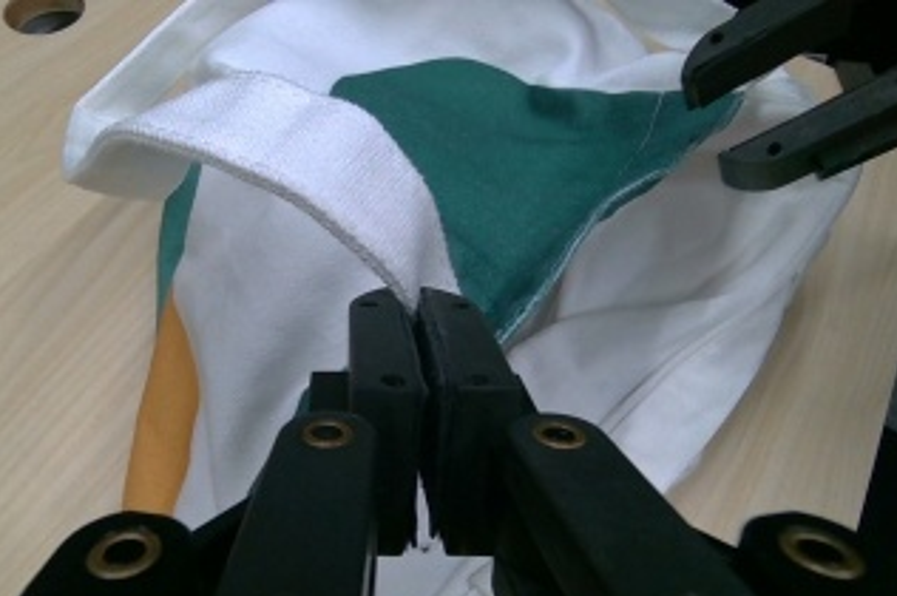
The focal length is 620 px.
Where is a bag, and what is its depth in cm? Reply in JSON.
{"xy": [350, 146], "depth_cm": 11.1}
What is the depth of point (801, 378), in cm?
28.7
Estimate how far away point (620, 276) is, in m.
0.260
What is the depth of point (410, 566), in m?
0.215
